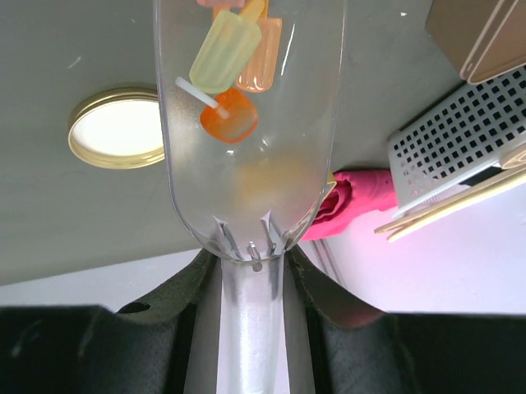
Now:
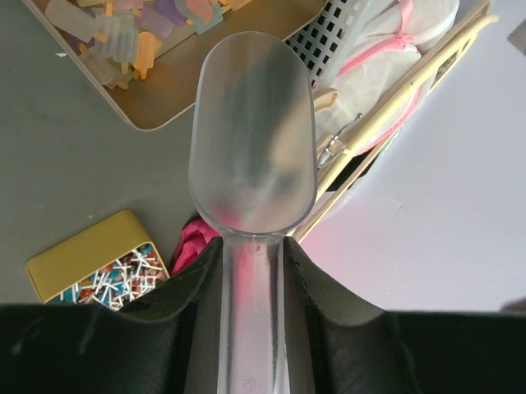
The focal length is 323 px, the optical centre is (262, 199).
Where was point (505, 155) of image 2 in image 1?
out of view
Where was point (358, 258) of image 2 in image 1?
[457, 252]
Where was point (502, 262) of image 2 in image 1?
out of view
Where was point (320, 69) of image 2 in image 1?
out of view
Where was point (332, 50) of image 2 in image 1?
out of view
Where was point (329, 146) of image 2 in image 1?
out of view
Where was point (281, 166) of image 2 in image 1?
out of view
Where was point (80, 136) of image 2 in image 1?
[352, 81]
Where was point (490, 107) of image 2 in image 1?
out of view
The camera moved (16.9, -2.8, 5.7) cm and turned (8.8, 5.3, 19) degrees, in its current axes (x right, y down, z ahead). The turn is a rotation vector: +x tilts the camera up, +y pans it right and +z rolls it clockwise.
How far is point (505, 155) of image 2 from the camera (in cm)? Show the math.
In image 1: out of view, so can't triangulate
Depth ≈ 38.5 cm
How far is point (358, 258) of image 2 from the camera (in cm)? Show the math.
In image 1: (457, 252)
Lens distortion: small
Without the rotation = (457, 252) rotated by (-8.8, -5.3, -19) degrees = (437, 239)
Disparity in x = 437 - 358 = 79 px
Pixels from centre = 437 - 262 = 175 px
Depth = (focal length * move right - pixels from centre * move ahead) / disparity = (323 * 16.9 - 175 * 5.7) / 79 = (5458.7 - 997.5) / 79 = 4461.2 / 79 = 56.5 cm
